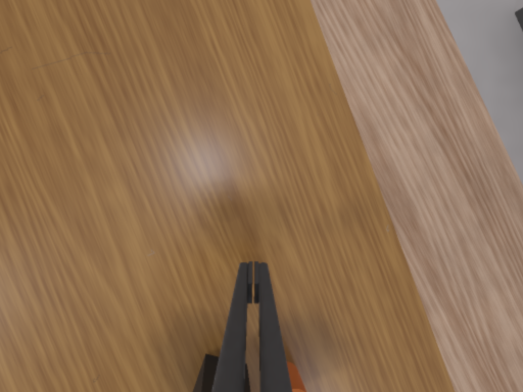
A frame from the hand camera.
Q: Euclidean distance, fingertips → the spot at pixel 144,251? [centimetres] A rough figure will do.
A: ~7 cm
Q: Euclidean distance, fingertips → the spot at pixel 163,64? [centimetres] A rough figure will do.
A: ~14 cm
